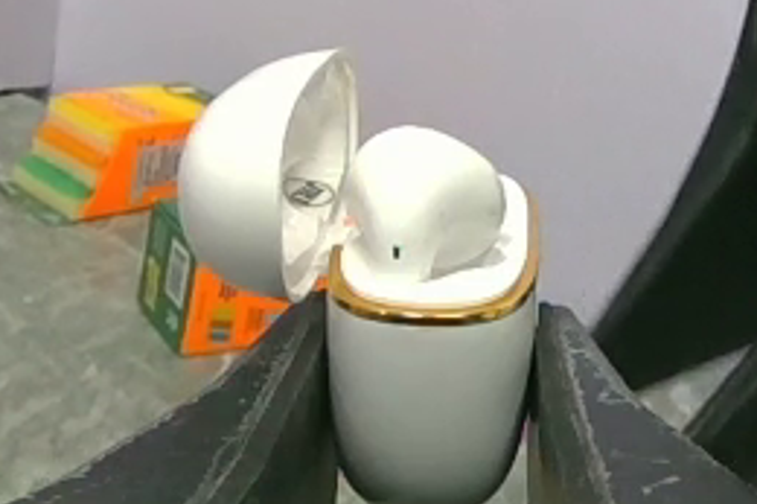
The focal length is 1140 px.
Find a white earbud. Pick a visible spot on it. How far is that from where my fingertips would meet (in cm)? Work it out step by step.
Where the fingertips would meet: at (442, 324), depth ≈ 14.9 cm
White earbud: at (423, 196), depth ≈ 11.8 cm
Forward = object depth − fingertip depth = 11.8 − 14.9 = -3.1 cm
Right of the fingertips ≈ -0.1 cm
Down from the fingertips ≈ -1.7 cm
Total distance = √(forward² + right² + down²) = √((-3.1)² + (-0.1)² + (-1.7)²) = 3.5 cm
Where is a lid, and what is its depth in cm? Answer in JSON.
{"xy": [269, 150], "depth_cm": 12.9}
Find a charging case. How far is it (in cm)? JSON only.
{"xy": [429, 356], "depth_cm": 11.4}
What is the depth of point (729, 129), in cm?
26.2
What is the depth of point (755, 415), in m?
0.217
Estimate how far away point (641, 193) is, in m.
0.827
